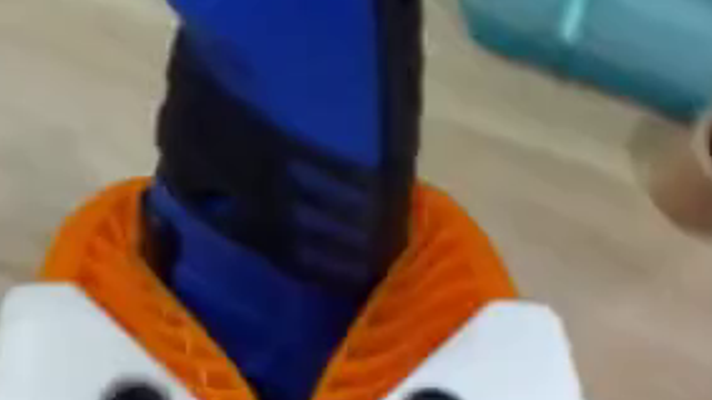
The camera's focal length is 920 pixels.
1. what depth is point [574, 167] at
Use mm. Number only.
566
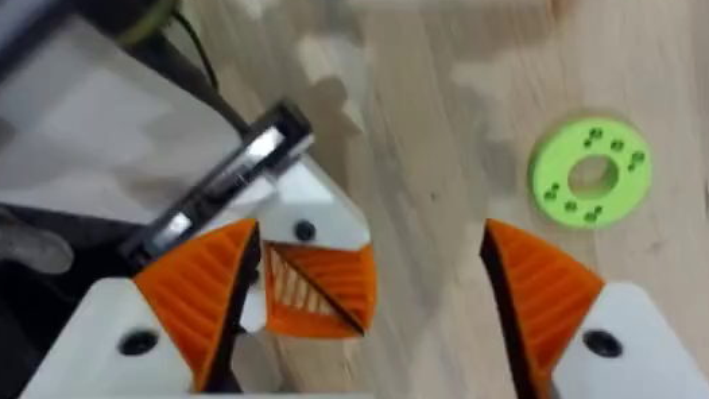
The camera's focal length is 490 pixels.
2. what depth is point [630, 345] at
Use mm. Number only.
115
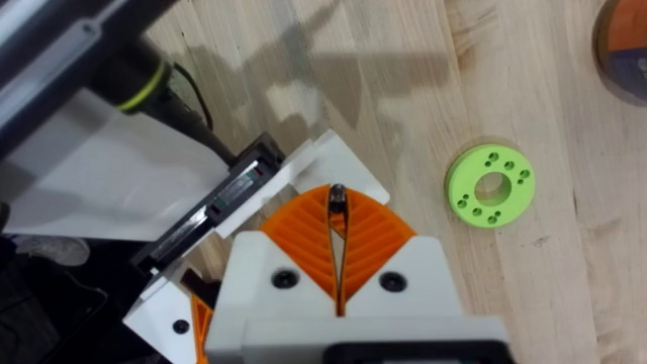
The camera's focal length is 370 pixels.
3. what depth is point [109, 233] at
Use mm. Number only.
176
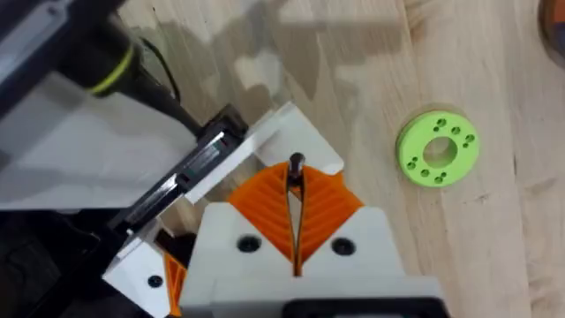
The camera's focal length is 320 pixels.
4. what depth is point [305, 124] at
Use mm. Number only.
205
